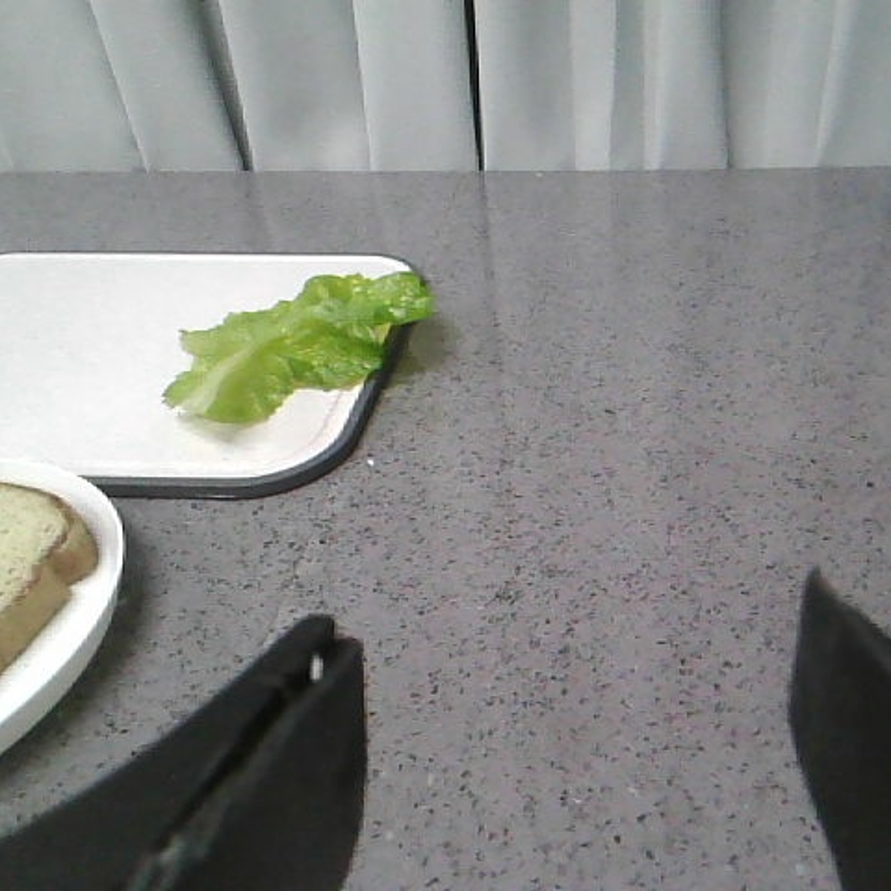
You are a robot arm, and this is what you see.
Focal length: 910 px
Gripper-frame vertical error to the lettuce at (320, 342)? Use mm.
57 mm down
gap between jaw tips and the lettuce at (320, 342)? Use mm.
391 mm
